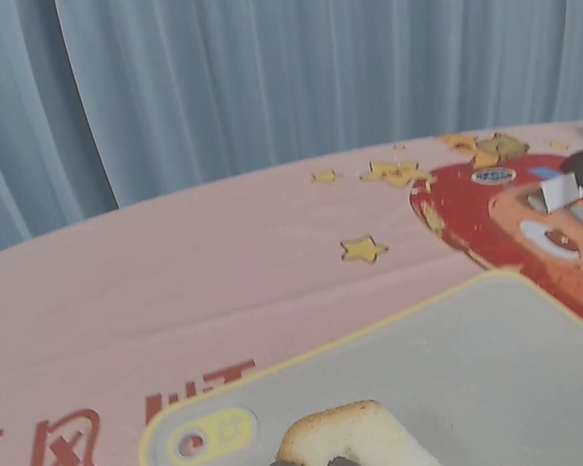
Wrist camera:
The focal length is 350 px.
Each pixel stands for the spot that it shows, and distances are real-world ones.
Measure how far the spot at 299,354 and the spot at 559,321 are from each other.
The distance is about 0.163 m.

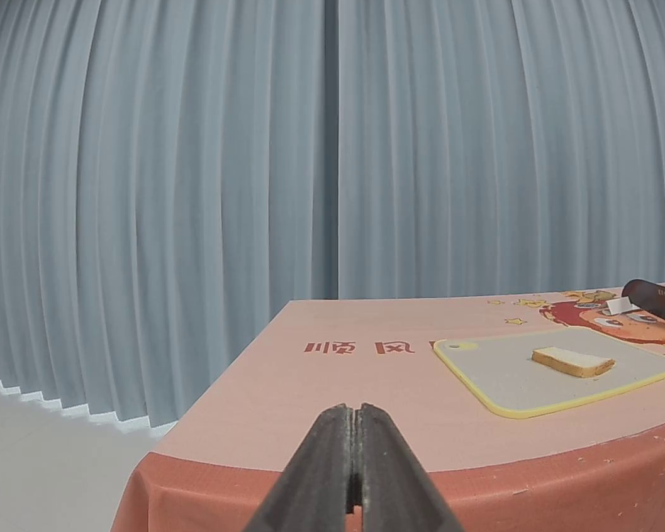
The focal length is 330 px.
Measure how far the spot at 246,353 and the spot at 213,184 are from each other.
The distance is about 1.012 m.

